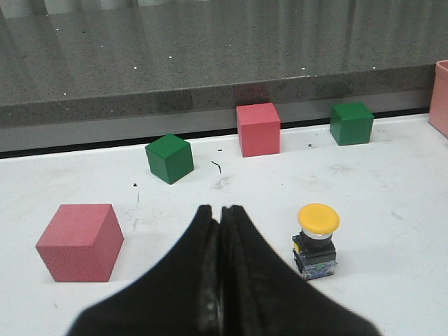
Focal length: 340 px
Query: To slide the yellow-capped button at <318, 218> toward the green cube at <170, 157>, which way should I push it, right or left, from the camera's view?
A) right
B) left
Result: B
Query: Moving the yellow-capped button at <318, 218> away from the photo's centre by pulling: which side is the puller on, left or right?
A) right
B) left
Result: A
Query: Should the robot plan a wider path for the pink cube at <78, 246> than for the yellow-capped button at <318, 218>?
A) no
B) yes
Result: B
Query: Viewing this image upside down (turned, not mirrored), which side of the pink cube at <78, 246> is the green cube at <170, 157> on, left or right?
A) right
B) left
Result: B
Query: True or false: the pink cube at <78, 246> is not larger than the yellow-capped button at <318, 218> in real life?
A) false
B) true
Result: A
